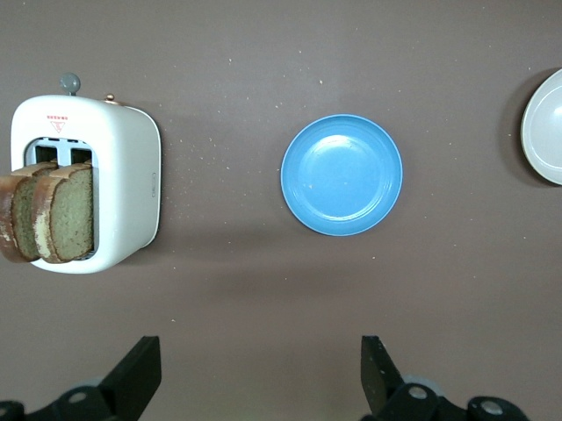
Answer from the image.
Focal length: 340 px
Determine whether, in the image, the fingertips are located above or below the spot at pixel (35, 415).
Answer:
above
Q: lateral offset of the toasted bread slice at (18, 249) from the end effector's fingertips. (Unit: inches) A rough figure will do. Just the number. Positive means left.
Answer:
11
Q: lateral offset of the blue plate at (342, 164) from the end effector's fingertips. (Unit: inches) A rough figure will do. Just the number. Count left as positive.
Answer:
-4
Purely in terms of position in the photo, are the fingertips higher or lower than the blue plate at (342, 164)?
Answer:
lower
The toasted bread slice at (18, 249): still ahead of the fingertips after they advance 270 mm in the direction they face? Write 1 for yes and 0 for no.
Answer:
0
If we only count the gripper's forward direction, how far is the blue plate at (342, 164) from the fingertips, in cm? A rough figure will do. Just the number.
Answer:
41
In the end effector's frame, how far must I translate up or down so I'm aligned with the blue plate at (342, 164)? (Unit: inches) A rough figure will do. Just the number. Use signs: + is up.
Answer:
4
